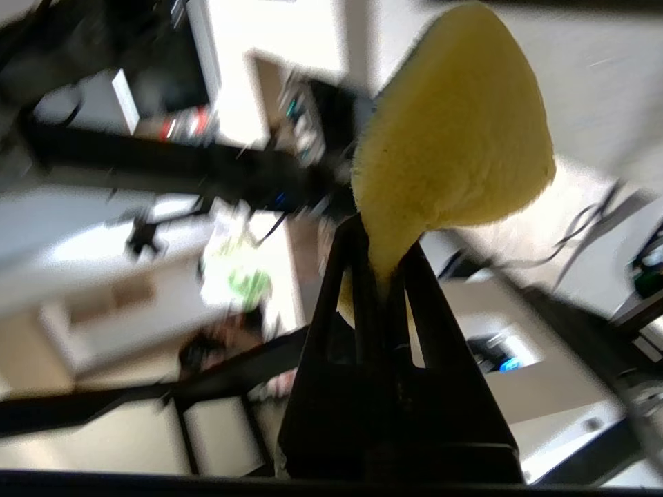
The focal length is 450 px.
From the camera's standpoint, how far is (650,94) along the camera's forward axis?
0.261 metres

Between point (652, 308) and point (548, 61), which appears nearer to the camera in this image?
point (548, 61)

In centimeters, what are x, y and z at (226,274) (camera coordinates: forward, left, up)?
(160.1, 37.9, -9.5)

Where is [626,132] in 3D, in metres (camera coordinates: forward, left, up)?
(0.282, -0.189, 0.075)

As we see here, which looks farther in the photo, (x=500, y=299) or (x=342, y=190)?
(x=342, y=190)

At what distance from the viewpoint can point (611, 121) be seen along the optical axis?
0.949ft

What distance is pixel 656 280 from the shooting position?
946mm

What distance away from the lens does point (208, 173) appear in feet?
1.709

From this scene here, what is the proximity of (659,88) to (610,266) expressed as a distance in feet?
3.049

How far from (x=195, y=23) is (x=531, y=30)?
3.792 ft

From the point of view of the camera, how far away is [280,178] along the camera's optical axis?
582 millimetres

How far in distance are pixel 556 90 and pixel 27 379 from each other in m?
4.105

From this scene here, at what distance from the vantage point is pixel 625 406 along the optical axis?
40.5 centimetres

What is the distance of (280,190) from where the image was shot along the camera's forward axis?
58.8 centimetres

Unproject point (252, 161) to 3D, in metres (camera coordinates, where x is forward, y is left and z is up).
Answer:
(0.555, 0.098, 0.108)

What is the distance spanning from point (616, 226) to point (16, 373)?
3.939 metres

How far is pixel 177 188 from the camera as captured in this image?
50.4cm

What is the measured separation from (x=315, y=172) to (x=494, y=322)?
314 mm

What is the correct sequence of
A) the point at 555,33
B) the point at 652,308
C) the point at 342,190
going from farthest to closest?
the point at 652,308
the point at 342,190
the point at 555,33

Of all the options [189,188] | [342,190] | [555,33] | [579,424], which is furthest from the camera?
[342,190]

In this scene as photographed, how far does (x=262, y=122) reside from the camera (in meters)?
1.229

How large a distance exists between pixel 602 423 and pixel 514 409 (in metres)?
0.112

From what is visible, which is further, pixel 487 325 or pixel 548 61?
pixel 487 325
